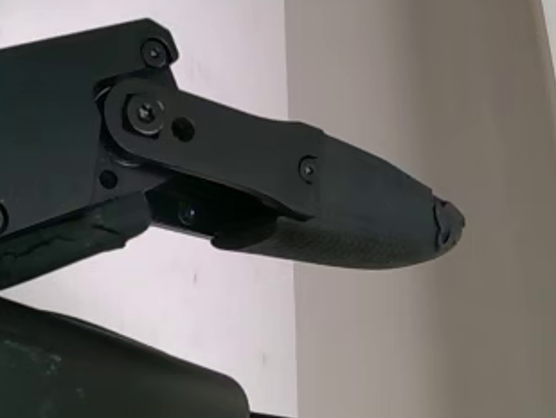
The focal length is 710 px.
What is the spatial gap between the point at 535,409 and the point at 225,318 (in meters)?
0.34

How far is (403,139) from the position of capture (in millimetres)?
831

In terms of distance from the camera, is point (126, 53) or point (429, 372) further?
point (429, 372)

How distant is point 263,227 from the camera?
10.4 cm

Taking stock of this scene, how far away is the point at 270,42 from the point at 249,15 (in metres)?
0.06

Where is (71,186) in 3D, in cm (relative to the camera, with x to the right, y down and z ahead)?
(-2.5, -0.3, 8.2)

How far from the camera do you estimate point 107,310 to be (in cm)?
36.5

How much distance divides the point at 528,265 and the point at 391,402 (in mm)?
193

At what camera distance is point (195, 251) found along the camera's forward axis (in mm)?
460

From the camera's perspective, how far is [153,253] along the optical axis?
411 millimetres

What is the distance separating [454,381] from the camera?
724 millimetres

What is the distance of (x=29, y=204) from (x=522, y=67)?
789 millimetres

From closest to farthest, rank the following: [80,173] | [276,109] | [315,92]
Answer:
[80,173]
[276,109]
[315,92]

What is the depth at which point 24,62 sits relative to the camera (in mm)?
81

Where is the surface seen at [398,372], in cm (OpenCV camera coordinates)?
(12.2, 16.7, 74.8)

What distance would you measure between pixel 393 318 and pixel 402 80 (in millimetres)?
277

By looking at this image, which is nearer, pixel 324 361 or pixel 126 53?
pixel 126 53

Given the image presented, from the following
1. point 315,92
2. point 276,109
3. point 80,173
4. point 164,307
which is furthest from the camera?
point 315,92

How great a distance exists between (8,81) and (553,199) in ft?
2.40

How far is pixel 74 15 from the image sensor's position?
35.9 centimetres

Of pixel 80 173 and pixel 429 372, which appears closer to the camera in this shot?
pixel 80 173

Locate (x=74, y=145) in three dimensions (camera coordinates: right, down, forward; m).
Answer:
(-0.025, -0.008, 0.083)

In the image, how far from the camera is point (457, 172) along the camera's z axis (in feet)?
2.61
